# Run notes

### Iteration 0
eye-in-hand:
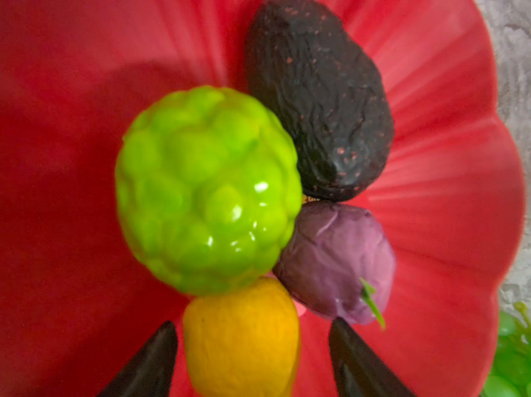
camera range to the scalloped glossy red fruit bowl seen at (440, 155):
14cm.
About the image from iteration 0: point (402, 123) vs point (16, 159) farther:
Point (402, 123).
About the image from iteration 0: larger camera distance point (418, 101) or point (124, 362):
Point (418, 101).

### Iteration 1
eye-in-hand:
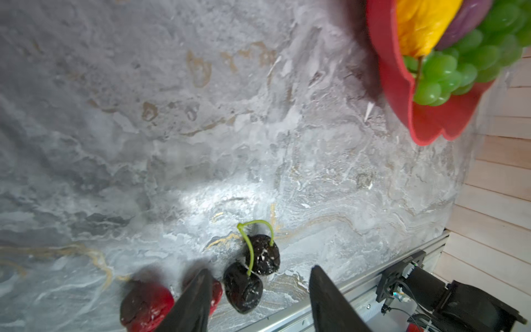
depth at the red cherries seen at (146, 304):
11cm.
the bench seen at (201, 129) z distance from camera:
11cm.
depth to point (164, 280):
13cm.
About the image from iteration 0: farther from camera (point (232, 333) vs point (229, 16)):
Point (229, 16).
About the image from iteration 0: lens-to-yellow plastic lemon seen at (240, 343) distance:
8cm.

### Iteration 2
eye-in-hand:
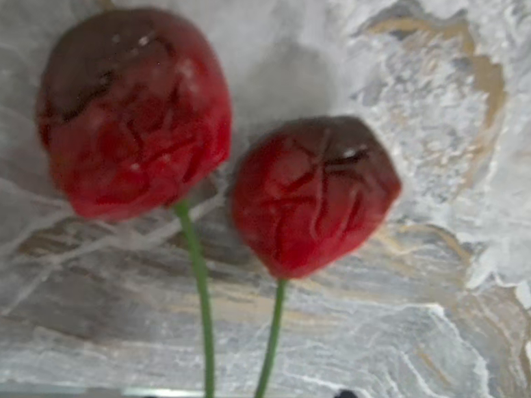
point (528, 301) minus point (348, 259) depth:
4cm.
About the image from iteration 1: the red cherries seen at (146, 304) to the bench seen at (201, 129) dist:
10cm.
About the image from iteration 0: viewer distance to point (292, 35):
9cm.
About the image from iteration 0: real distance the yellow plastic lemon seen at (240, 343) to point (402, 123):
15cm.
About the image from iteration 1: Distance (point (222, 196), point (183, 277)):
6cm.
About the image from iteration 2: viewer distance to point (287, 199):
8cm.
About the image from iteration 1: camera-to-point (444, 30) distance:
12cm.
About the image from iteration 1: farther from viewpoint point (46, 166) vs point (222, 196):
Point (222, 196).
